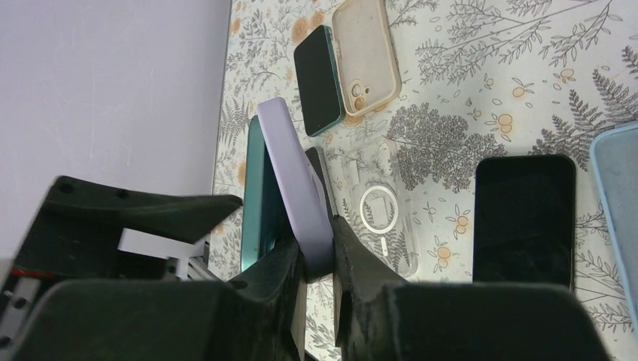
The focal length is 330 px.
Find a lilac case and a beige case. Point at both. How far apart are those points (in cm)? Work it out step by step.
Lilac case: at (298, 180), depth: about 11.5 cm
Beige case: at (366, 62), depth: about 38.7 cm
Offset across the image: about 15.7 cm
Depth offset = 38.7 - 11.5 = 27.2 cm
Total distance = sqrt(offset across the image^2 + depth offset^2) = sqrt(15.7^2 + 27.2^2) = 31.4 cm
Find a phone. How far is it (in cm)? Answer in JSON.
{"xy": [526, 184], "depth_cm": 25.9}
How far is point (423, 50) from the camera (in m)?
0.335
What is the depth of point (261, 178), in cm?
12.0
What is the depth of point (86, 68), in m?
0.601
